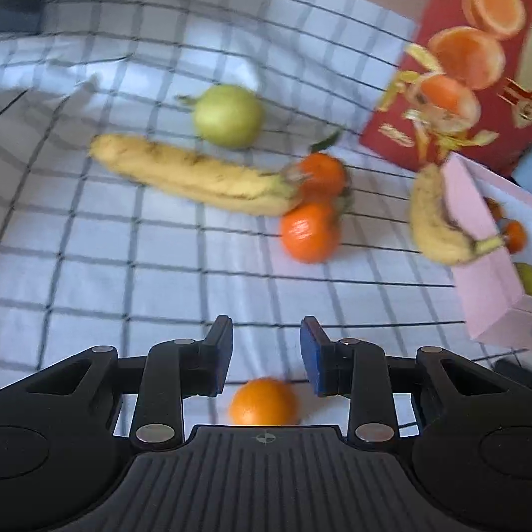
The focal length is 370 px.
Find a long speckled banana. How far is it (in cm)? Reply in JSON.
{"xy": [237, 188], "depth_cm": 25.1}
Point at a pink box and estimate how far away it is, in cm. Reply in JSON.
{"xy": [500, 314], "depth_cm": 25.1}
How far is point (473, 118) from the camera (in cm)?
37.6
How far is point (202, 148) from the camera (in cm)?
33.3
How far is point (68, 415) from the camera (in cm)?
6.0
